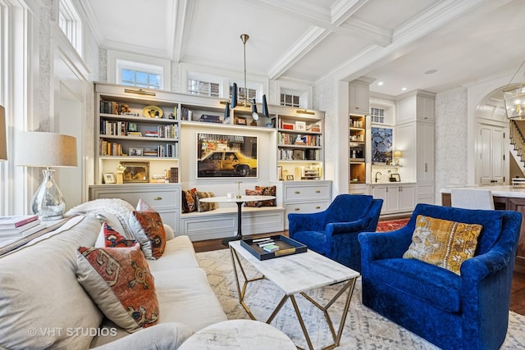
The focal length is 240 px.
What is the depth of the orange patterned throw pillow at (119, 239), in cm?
144.2
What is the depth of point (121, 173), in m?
3.884
